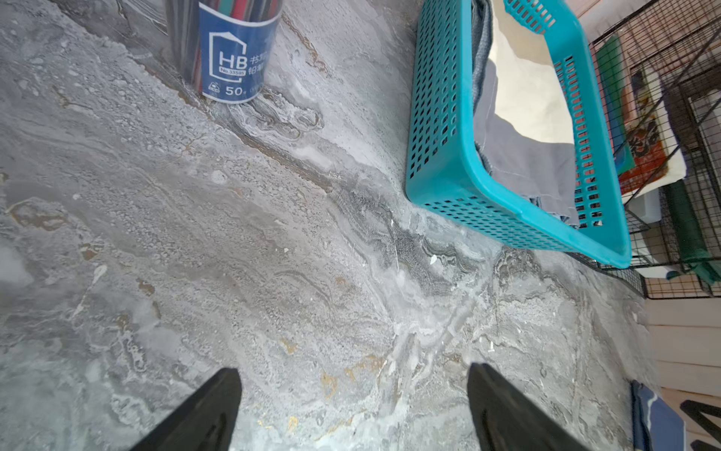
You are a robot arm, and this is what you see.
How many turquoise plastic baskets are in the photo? There is one turquoise plastic basket.
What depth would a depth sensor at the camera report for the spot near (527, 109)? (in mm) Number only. 300
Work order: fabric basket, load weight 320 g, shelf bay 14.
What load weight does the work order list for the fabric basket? The work order lists a load weight of 320 g.
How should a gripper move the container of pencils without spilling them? Grip its sides, keep it upright
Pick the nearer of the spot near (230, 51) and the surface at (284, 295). spot near (230, 51)
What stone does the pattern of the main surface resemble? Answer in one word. Marble
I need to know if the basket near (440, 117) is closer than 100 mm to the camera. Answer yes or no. No.
